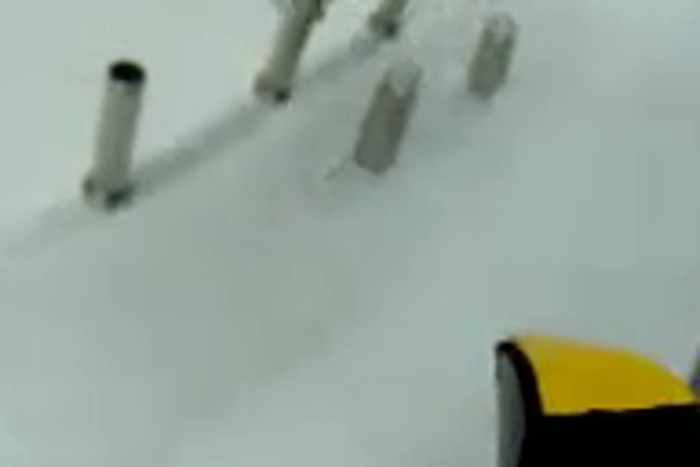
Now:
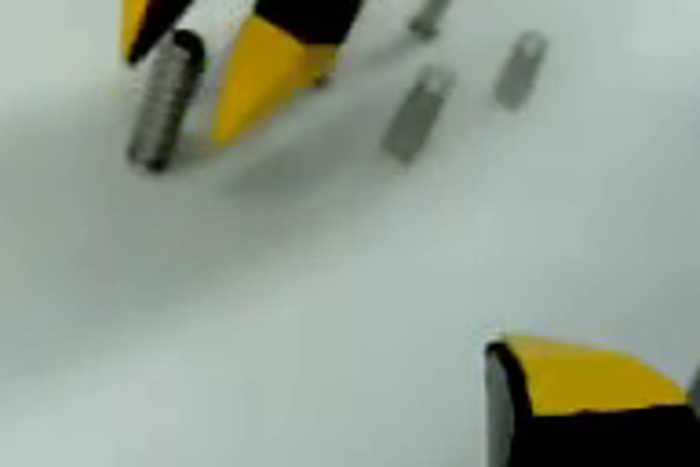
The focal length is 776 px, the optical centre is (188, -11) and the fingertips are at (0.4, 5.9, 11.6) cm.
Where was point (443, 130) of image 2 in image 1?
[416, 128]
